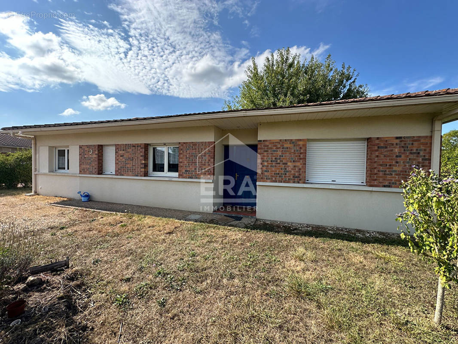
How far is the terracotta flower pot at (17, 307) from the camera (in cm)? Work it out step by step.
Endpoints: (6, 308), (25, 308)
Real span: about 19.8 cm
Span in the image = 25 - 6 = 19 px
Focal length: about 180 px
Distance = focal length * real span / span in the image = 180 * 19.8 / 19 = 187.6 cm
